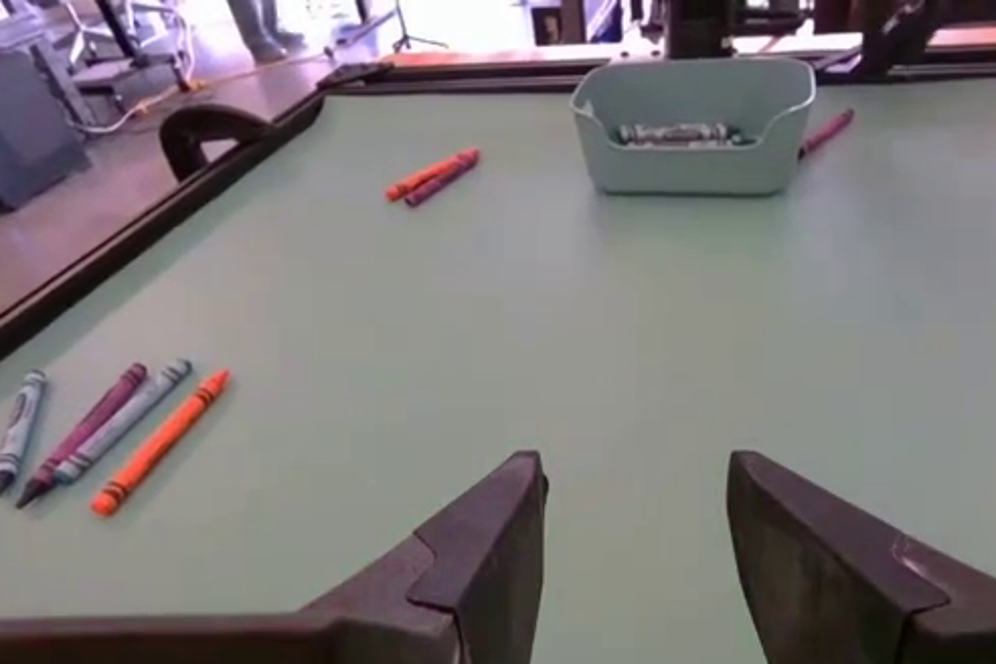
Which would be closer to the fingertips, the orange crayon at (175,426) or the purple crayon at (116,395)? Given the orange crayon at (175,426) and the purple crayon at (116,395), the closer one to the gripper is the orange crayon.
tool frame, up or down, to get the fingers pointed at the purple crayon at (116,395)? To aim directly at the purple crayon at (116,395), the end effector must shift, in its own frame, down.
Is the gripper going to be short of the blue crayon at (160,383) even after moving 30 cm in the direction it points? no
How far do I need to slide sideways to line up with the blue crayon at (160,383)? Lining my fingers up with the blue crayon at (160,383) takes a sideways move of 21.6 cm to the left.
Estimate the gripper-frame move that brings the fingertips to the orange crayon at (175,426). The TCP reaches the orange crayon at (175,426) after a tool-frame translation of 19.2 cm to the left, 6.9 cm down and 17.1 cm forward.
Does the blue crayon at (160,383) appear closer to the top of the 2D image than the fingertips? Yes.
